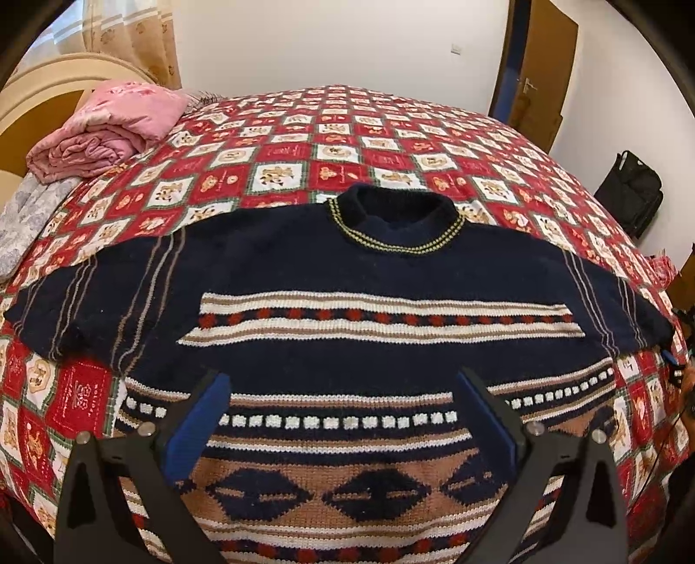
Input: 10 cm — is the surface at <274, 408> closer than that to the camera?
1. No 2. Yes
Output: 1
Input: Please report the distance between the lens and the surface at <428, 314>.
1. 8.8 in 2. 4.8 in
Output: 1
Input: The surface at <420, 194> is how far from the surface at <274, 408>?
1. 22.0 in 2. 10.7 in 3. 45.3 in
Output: 2
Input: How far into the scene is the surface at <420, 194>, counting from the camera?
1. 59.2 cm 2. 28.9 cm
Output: 2
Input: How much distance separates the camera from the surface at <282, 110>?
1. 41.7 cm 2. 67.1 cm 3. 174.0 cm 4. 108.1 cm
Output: 2
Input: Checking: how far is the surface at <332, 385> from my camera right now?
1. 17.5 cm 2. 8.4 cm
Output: 1
